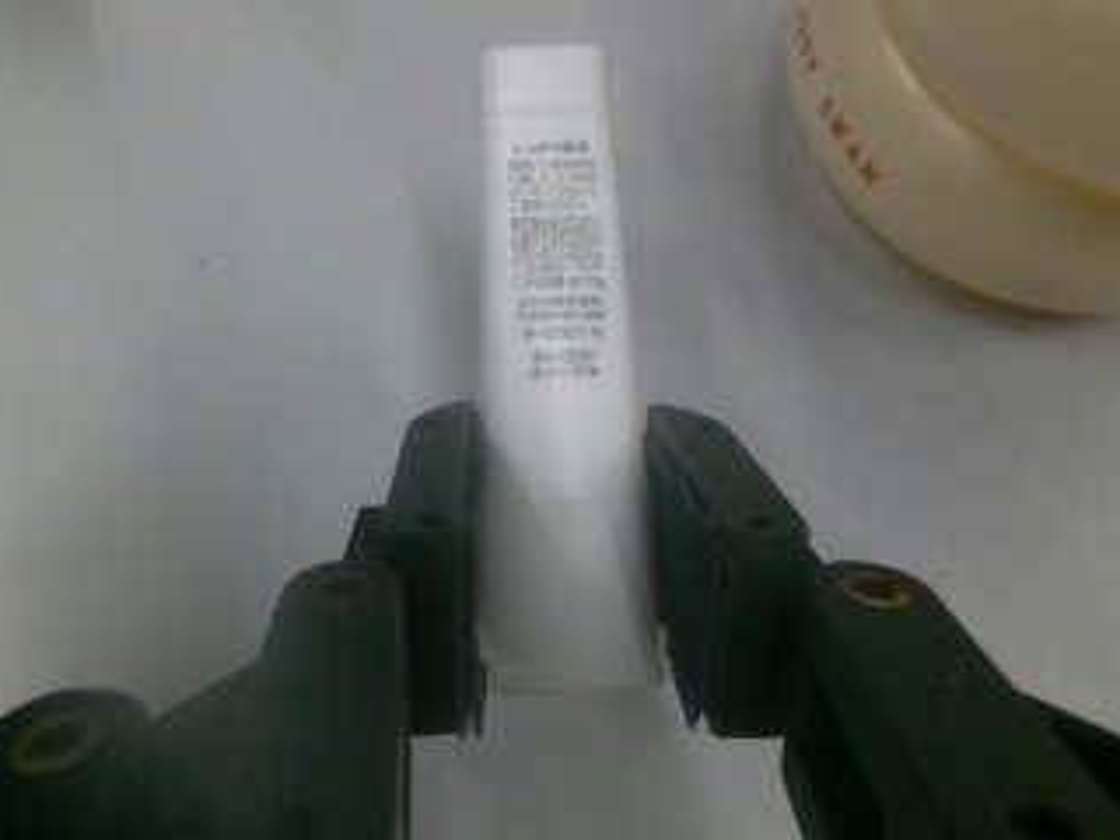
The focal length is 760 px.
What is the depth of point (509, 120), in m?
0.089
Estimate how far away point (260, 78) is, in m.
0.164
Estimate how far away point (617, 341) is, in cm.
8.3
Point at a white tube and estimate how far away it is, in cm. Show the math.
Position in the image: (568, 628)
Opposite edges: (523, 51), (572, 686)
Size in pixels = sqrt((572 - 523)^2 + (686 - 51)^2) = 637 px
Actual size ≈ 7.4 cm
Depth = focal length * actual size / size in pixels = 760 * 7.4 / 637 = 8.8 cm
